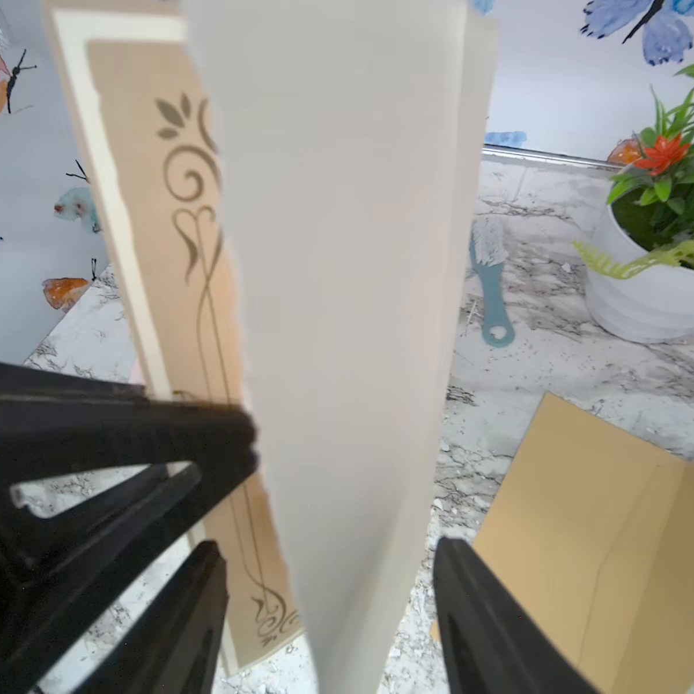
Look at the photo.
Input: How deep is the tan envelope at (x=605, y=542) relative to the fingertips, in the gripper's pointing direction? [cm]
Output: 14.5 cm
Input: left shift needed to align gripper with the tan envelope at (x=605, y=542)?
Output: nope
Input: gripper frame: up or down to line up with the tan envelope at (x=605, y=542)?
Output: down
